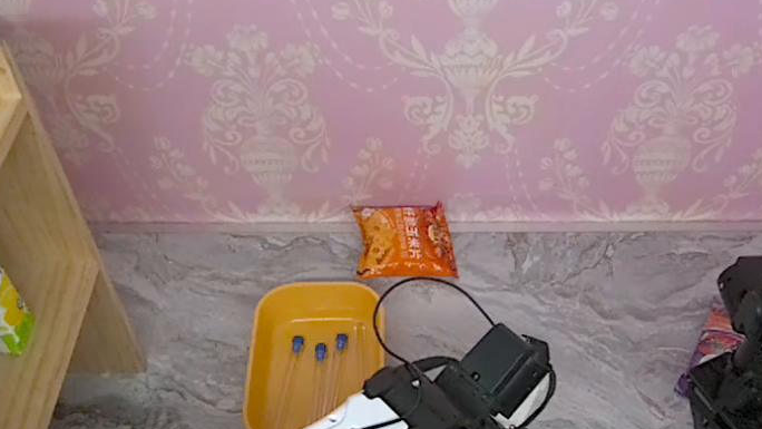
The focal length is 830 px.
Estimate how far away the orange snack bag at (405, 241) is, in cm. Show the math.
Physical span ≈ 13.9 cm
Edges: (357, 243), (453, 239)
Span in the image = √((453 − 357)² + (243 − 239)²) = 96 px
Distance from the camera = focal length × physical span / span in the image = 830 × 13.9 / 96 = 120.2 cm
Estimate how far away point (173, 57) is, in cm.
104.3
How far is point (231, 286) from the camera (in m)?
1.16
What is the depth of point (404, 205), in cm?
120.7
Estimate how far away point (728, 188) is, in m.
1.21
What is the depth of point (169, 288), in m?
1.16
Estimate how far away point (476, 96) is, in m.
1.08
